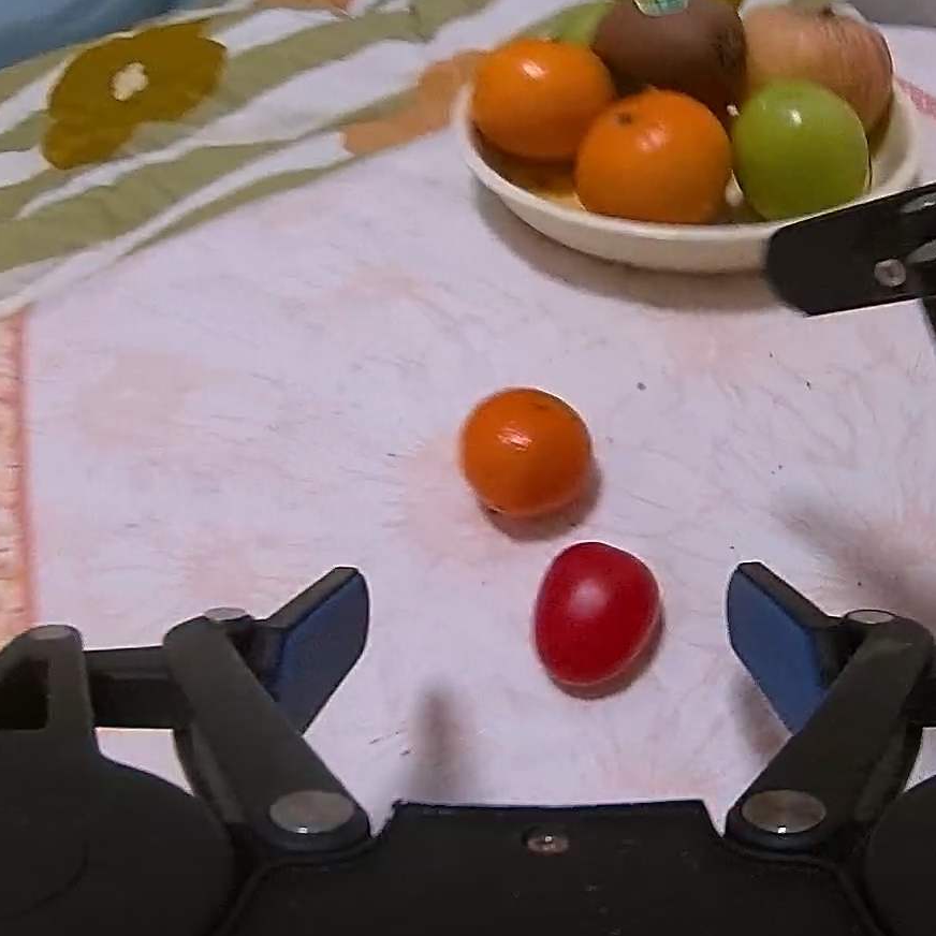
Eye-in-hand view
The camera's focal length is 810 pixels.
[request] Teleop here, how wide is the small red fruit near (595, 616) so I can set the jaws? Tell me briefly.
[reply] I'd estimate 3.0 centimeters.
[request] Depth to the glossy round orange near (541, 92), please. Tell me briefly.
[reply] Roughly 30.1 centimeters.
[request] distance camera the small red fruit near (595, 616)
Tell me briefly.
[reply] The camera is 18.6 centimeters from the small red fruit near (595, 616).
